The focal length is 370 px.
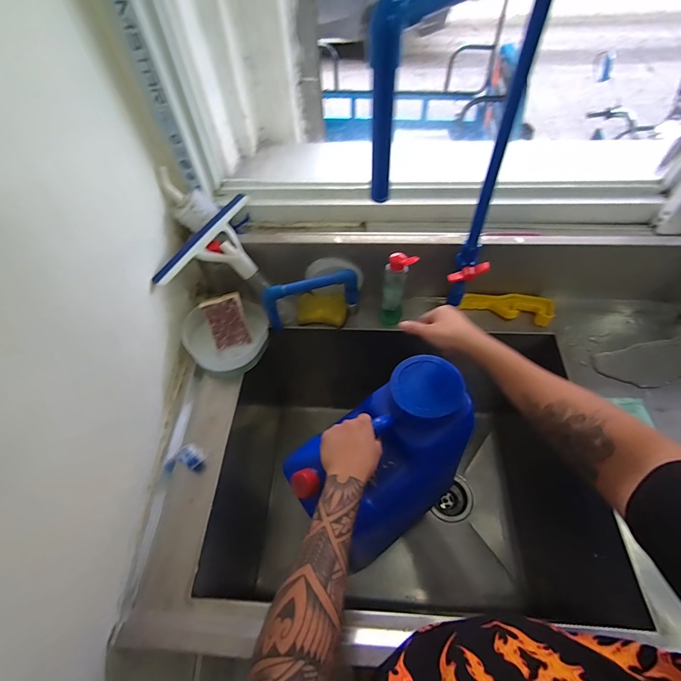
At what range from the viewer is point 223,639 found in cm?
46.3

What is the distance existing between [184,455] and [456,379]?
0.449 m

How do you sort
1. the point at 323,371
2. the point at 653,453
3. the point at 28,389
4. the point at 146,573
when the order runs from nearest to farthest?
the point at 653,453, the point at 28,389, the point at 146,573, the point at 323,371

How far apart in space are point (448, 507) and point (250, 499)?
48.0 centimetres

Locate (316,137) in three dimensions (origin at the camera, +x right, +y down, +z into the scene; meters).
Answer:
(-0.067, -0.568, 1.022)

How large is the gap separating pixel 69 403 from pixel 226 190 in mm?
479

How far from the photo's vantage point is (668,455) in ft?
1.096

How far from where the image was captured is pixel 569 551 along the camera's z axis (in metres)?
0.624

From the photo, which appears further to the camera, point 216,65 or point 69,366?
point 216,65

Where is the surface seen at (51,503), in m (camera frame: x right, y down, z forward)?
(-0.300, 0.169, 0.380)

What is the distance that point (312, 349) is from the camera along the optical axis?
3.301ft

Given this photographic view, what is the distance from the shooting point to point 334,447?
51.6 cm

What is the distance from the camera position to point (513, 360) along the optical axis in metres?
0.466

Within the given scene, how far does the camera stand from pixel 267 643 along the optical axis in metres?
0.332

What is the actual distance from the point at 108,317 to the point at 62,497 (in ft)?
0.790

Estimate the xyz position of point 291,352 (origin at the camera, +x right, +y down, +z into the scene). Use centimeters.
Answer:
(-13.4, 3.1, 98.9)

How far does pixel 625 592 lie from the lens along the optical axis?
0.507 m

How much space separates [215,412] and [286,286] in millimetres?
256

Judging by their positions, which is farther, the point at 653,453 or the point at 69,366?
the point at 69,366

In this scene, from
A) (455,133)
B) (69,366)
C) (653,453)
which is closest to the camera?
(653,453)

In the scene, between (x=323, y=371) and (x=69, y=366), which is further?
(x=323, y=371)

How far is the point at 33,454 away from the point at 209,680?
0.628 meters

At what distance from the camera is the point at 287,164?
88.2 centimetres
